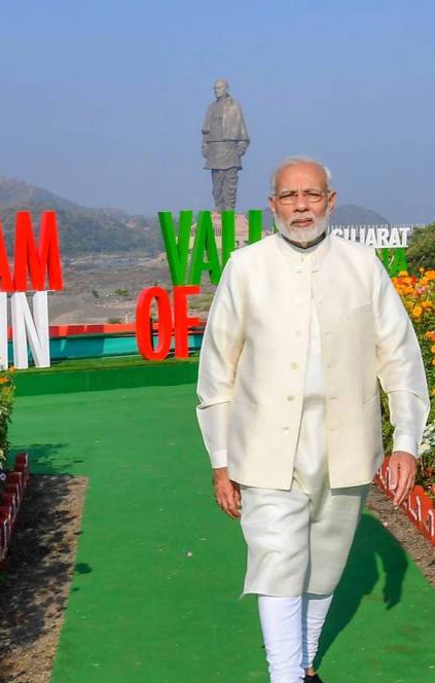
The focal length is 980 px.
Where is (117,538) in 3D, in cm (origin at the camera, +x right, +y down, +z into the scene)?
(-55, 109, 543)

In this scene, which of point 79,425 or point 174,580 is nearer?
point 174,580

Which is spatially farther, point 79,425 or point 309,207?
point 79,425

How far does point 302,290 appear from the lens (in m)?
3.24

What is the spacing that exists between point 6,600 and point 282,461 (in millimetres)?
1984

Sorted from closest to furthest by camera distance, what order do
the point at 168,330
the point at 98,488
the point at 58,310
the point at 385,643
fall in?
the point at 385,643, the point at 98,488, the point at 168,330, the point at 58,310

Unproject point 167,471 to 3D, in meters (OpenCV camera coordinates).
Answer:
(-0.36, 0.92, 6.99)

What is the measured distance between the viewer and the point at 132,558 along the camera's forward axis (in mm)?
5084

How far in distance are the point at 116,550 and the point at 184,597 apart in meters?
0.79

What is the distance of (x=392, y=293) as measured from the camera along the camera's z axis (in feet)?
11.0

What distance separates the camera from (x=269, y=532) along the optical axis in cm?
316

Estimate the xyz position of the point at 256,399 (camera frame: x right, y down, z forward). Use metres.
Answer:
(0.13, 0.19, 3.20)

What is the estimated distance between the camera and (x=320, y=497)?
3.25m

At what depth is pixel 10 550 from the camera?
5220 millimetres

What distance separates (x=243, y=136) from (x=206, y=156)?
2.73m

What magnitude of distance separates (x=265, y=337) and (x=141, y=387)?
8.19 metres

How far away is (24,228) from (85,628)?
8421 millimetres

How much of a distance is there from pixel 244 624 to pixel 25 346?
8.69m

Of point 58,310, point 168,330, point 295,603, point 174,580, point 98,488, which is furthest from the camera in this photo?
point 58,310

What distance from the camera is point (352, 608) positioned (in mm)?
4309

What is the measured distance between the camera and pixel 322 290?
3240 millimetres

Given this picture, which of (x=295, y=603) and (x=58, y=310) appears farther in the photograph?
(x=58, y=310)

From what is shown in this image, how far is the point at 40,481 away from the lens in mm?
6724
